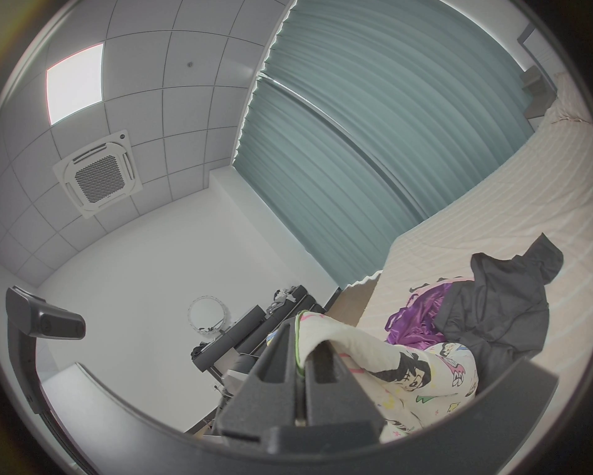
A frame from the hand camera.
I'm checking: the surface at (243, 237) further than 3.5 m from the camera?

no

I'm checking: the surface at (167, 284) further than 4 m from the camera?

no

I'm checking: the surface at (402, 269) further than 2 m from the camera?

no

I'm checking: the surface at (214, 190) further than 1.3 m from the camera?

yes

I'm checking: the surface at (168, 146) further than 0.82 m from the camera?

yes

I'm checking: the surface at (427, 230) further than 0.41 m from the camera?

yes

